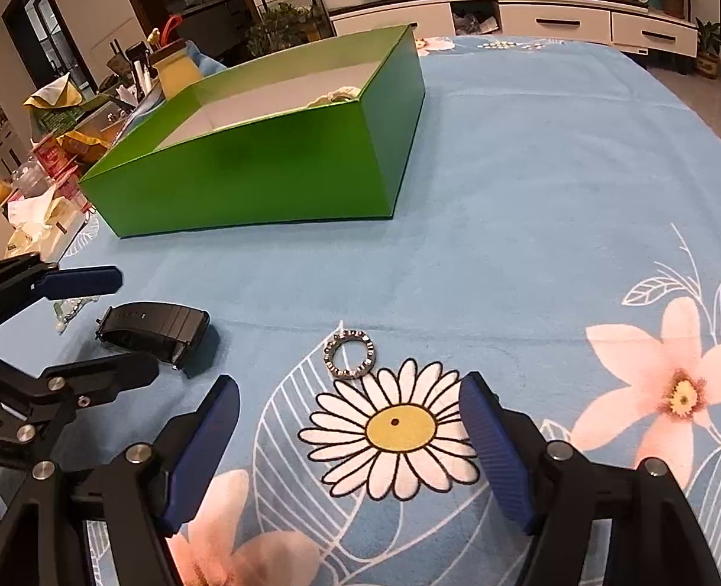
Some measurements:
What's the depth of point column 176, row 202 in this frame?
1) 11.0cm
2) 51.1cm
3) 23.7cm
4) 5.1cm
3)

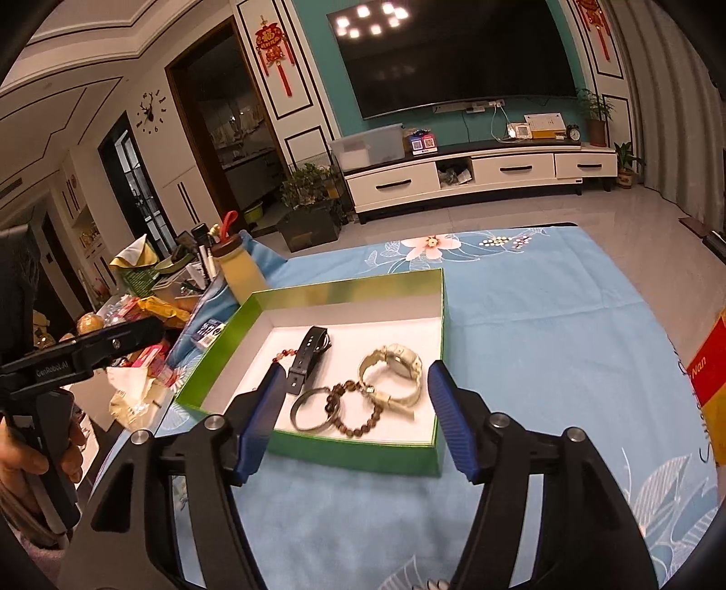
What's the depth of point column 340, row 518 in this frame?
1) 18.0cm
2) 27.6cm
1)

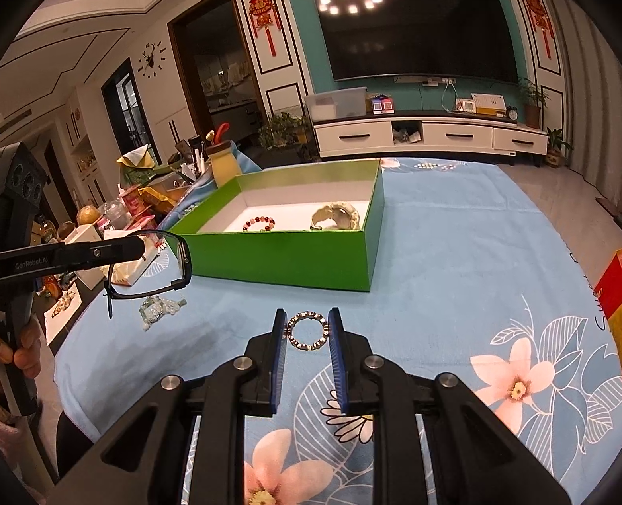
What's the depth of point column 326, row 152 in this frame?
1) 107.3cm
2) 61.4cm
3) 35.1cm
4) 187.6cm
4)

